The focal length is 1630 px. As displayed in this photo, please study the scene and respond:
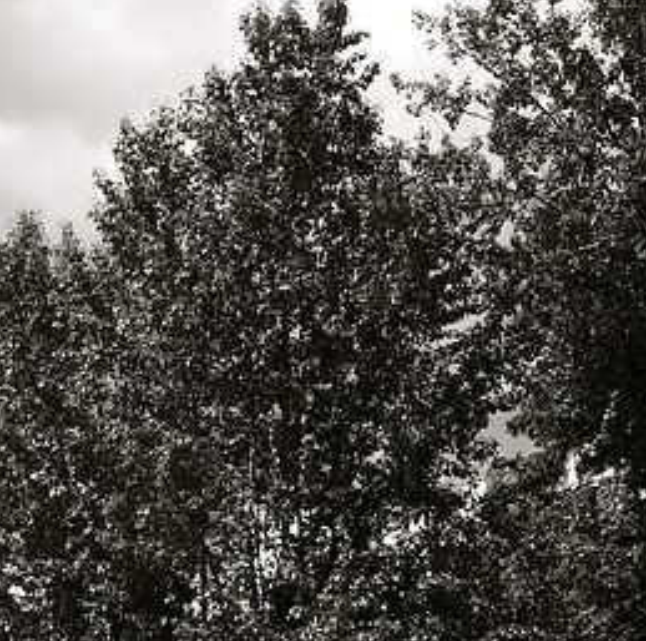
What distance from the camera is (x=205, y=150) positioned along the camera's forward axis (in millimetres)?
28528

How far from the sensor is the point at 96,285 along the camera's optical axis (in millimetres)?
29655

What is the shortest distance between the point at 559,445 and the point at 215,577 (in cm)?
849

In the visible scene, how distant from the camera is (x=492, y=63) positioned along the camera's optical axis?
104 ft

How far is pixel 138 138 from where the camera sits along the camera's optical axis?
29820 mm

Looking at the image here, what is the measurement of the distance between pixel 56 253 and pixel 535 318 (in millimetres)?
8887

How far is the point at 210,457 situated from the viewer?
86.3 feet

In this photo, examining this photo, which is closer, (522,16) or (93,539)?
(93,539)

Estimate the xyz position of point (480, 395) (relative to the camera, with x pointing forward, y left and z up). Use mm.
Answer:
(28661, -2756, -1314)

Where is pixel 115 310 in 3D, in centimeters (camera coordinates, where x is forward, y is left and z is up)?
(2804, 356, 17)

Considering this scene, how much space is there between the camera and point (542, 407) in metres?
30.8

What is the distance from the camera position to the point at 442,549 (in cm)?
2664

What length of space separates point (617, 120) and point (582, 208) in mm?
2361

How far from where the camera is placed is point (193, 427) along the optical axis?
27.1 m

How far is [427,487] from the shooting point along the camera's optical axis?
27.0 m

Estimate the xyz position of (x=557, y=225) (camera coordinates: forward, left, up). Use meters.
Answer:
(29.38, -4.21, 1.70)

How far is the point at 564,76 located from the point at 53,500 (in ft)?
41.5

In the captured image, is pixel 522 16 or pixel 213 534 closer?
pixel 213 534

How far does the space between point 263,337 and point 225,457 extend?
206 cm

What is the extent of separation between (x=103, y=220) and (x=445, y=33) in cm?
797
